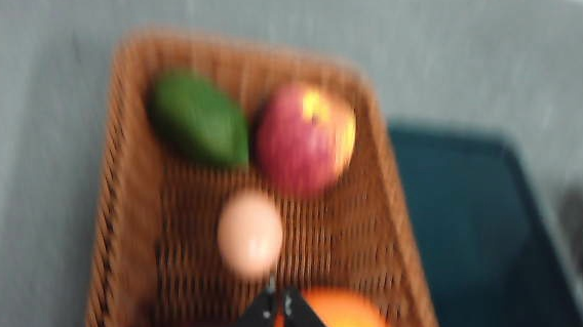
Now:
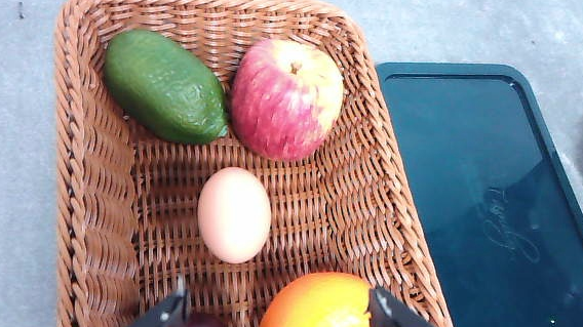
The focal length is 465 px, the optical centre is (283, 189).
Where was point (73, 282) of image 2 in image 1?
[107, 270]
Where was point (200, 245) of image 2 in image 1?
[215, 257]
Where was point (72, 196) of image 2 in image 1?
[113, 197]
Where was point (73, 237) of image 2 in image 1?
[111, 232]
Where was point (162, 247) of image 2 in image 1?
[181, 255]
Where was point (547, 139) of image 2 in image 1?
[536, 201]
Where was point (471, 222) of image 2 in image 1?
[463, 268]
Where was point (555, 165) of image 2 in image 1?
[543, 225]
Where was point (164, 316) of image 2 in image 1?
on the gripper
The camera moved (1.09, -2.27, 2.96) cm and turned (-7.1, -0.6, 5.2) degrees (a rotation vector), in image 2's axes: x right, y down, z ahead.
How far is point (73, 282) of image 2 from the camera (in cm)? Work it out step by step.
Same point in image 1: (107, 270)
Lens distortion: small
Without the rotation = (107, 270) rotated by (7.1, 0.6, -5.2) degrees = (121, 226)
Parallax in y = 226 - 282 = -56 px
Pixels from centre = 226 - 189 = 37 px
Depth = (focal length * move down - pixels from centre * move ahead) / parallax = (465 * (-2.27) - 37 * 2.96) / (-56) = (-1055.55 - 109.52) / (-56) = -1165.07 / (-56) = 20.8 cm
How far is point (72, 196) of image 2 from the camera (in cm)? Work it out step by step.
Same point in image 1: (113, 197)
Lens distortion: small
Without the rotation = (113, 197) rotated by (7.1, 0.6, -5.2) degrees = (117, 155)
Parallax in x = 117 - 72 = 45 px
Pixels from centre = 117 - 283 = -166 px
Depth = (focal length * move right - pixels from centre * move ahead) / parallax = (465 * 1.09 - (-166) * 2.96) / 45 = (506.85 - (-491.36)) / 45 = 998.21 / 45 = 22.2 cm
